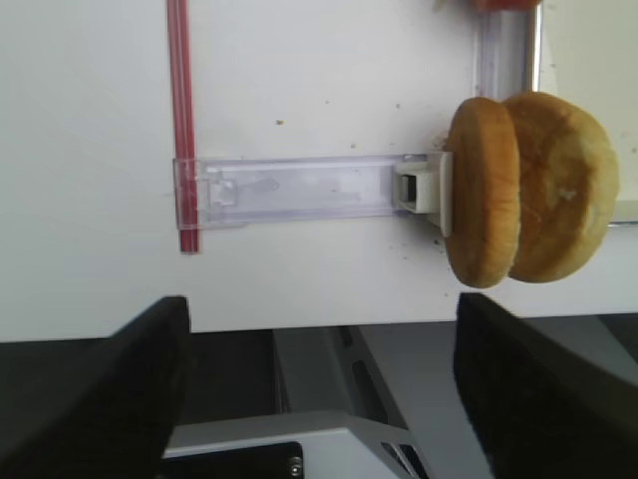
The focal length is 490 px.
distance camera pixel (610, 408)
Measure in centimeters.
The depth of pixel (610, 408) is 6.8 cm.
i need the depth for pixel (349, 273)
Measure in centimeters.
Pixel (349, 273) has a depth from the camera of 28.7 cm.
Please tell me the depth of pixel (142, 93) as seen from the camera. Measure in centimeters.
Pixel (142, 93) has a depth from the camera of 26.2 cm.
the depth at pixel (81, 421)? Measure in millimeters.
The camera sees pixel (81, 421) at a depth of 69 mm.
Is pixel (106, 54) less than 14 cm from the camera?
no
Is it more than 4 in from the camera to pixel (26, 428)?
no
